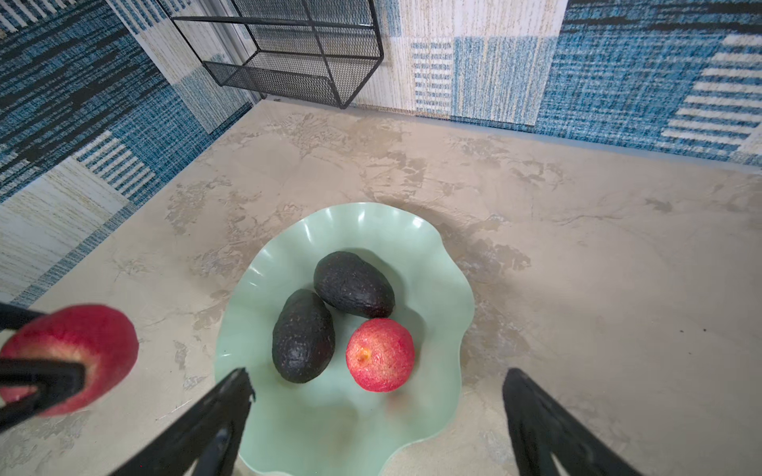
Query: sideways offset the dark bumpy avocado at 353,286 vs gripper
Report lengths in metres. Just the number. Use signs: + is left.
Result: 0.020
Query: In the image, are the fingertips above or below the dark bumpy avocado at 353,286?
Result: below
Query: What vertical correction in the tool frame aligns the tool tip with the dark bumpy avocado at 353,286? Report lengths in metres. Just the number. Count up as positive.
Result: -0.071
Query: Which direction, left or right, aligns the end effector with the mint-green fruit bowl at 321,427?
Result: left
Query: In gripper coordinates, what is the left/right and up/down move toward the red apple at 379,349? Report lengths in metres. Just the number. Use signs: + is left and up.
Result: [-0.004, -0.088]
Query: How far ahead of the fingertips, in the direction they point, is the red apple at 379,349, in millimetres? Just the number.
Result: 93
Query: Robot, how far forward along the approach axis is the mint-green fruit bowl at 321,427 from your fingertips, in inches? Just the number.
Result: 2.7
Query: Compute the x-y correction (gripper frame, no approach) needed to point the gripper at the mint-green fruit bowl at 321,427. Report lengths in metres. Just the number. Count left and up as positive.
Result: [0.043, -0.143]
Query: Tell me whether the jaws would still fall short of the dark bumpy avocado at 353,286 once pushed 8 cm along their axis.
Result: yes
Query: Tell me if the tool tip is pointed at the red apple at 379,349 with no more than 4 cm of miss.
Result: no
